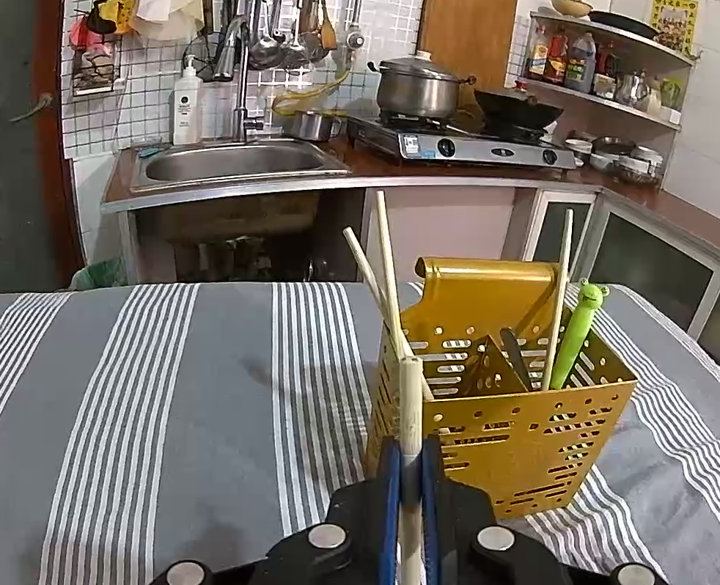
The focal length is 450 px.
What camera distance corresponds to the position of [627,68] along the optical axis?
62.87 inches

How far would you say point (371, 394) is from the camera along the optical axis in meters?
0.40

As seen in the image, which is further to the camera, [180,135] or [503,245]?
[503,245]

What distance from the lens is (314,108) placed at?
4.725 feet

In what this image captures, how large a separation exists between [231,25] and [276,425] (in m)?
1.07

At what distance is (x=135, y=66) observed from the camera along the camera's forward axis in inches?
45.87

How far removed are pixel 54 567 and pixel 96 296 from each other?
349 mm

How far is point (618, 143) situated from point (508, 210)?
92.6 cm

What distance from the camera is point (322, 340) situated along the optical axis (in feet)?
1.51

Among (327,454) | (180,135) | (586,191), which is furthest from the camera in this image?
(586,191)

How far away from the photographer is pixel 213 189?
911mm

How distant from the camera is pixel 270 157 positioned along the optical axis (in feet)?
3.89

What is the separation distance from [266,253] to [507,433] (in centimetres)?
139.8

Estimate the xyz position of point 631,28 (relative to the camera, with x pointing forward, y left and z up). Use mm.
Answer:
(1395, -1070, 1141)

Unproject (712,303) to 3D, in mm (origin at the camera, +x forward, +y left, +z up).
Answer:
(1080, -1069, -5)

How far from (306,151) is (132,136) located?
0.59m

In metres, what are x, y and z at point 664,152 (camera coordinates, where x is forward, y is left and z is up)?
(1.646, -1.348, 0.683)

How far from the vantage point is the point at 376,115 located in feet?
4.54

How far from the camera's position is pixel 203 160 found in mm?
1119

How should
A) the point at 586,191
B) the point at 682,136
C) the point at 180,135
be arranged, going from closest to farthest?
the point at 180,135
the point at 586,191
the point at 682,136

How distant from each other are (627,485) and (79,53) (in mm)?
1562

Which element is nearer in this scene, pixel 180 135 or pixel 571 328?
pixel 571 328
